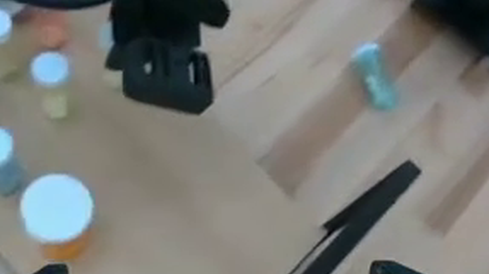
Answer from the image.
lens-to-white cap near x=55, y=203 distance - 351 millimetres
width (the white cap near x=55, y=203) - 45 millimetres
